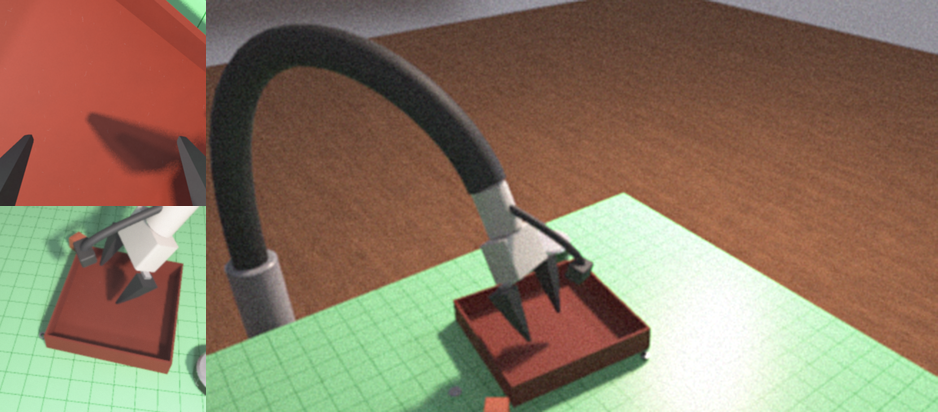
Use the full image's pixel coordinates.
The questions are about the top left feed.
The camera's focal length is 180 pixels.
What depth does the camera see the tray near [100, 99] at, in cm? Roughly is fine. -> approximately 15 cm
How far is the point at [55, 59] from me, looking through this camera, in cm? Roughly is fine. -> approximately 14 cm
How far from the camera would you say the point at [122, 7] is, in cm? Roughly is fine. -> approximately 13 cm
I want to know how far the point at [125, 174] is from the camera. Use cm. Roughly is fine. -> approximately 17 cm
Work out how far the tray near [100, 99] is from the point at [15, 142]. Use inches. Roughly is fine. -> approximately 3 in
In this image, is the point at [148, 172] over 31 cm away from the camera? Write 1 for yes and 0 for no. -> 0
